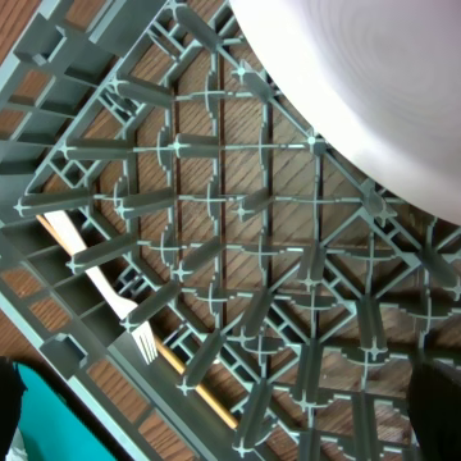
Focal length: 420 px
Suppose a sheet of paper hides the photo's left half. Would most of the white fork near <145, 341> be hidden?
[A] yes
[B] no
A
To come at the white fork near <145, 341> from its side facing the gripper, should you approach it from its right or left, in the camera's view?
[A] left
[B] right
B
